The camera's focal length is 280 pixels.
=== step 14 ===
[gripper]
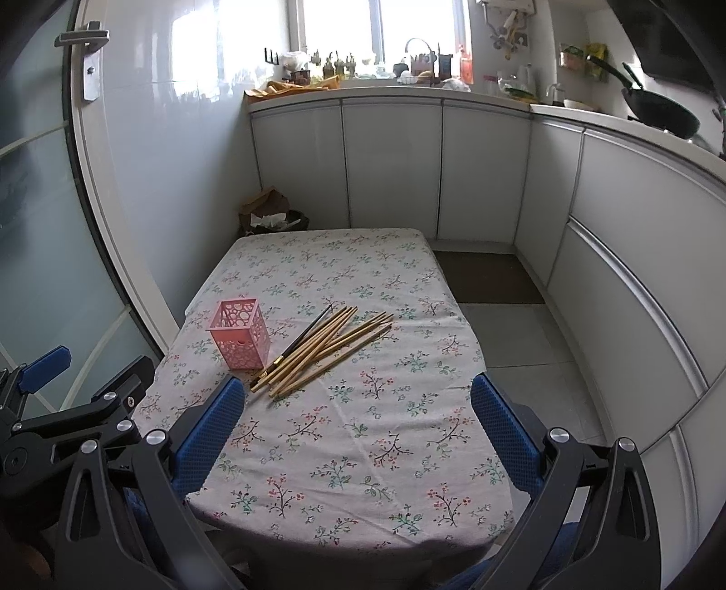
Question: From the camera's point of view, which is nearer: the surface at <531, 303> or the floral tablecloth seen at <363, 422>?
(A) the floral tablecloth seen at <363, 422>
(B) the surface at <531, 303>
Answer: A

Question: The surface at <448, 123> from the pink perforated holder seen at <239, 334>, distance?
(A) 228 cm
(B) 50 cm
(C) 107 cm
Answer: C

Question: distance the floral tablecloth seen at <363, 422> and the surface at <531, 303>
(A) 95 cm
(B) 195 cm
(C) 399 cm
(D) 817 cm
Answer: A

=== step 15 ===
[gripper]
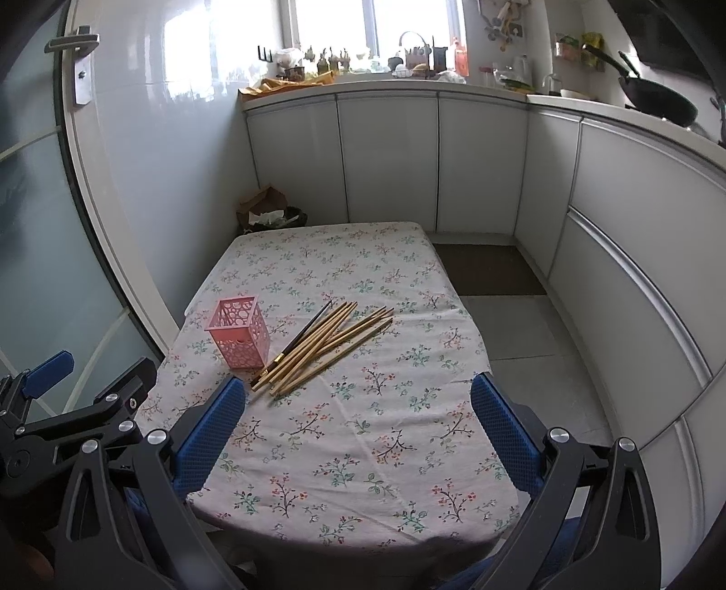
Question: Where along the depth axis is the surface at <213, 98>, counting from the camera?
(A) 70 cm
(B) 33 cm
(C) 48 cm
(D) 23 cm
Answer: A

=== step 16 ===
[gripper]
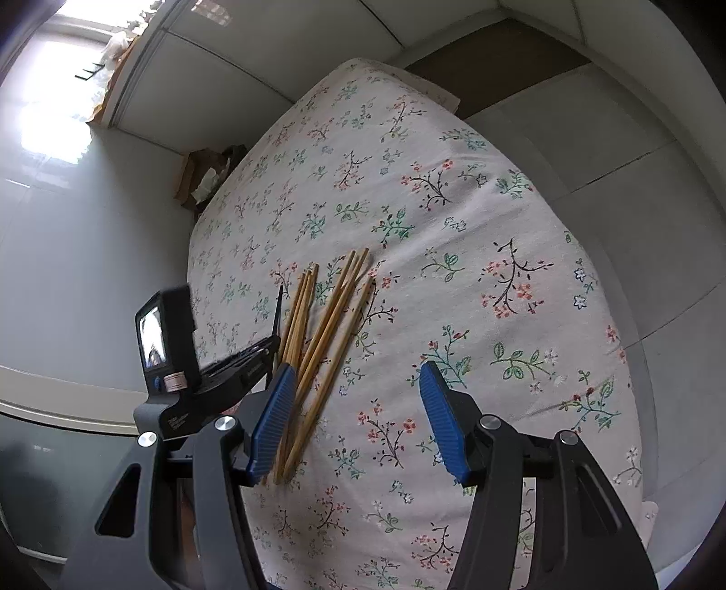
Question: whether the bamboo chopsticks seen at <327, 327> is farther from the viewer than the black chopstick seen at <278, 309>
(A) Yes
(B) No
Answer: B

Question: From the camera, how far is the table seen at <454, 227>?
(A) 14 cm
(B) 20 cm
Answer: B

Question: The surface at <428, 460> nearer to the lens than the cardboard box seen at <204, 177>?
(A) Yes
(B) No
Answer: A

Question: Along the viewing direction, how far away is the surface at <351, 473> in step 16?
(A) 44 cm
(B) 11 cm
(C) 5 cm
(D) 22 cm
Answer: D

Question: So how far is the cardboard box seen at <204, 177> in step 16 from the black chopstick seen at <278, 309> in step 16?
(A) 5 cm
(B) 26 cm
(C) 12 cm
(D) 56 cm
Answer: D

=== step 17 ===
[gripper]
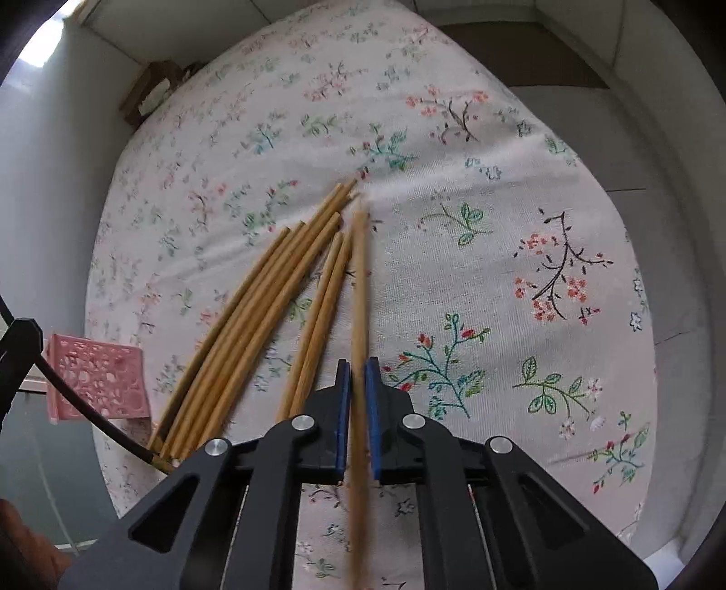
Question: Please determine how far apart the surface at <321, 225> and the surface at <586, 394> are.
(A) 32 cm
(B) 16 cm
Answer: B

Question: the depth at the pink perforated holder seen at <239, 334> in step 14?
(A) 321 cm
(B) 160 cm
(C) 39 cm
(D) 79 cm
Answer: C

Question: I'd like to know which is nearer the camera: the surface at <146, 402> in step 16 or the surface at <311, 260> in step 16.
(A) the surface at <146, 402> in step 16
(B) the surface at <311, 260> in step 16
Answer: A

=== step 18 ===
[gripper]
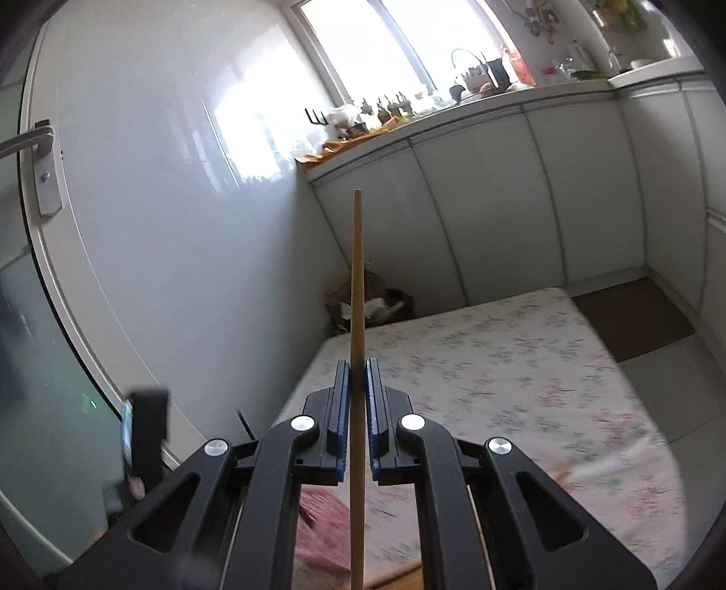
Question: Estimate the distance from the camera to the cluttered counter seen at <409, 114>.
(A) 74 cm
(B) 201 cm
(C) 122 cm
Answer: C

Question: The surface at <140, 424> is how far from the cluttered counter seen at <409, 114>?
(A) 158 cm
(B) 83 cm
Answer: A

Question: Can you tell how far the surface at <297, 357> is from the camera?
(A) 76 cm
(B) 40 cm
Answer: A

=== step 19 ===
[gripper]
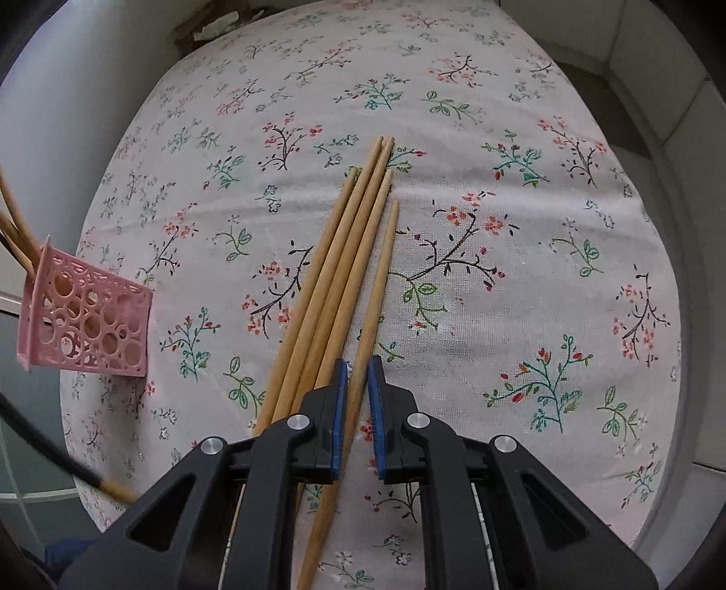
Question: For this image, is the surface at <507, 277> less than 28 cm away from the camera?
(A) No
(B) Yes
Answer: B

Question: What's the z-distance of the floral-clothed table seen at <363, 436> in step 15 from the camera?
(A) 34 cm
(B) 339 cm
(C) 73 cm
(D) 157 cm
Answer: A

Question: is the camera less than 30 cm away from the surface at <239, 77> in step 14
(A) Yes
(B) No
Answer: B

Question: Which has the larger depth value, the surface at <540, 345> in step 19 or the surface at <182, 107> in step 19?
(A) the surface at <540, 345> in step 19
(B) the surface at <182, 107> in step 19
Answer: B

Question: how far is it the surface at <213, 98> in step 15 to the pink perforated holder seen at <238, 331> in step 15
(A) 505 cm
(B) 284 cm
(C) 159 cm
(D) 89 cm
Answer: D

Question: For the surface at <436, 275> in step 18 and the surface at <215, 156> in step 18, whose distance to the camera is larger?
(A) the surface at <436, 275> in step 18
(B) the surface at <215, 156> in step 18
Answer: A

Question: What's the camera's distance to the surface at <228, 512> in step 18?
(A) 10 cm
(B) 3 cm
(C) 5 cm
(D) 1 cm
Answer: C

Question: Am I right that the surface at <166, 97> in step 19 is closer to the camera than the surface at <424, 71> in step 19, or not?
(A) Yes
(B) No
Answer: B

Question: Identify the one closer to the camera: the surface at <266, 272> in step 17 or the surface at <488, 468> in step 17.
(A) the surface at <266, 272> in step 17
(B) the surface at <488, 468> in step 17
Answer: B

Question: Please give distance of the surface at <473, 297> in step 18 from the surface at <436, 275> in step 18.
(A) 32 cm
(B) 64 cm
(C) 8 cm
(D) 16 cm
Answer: D

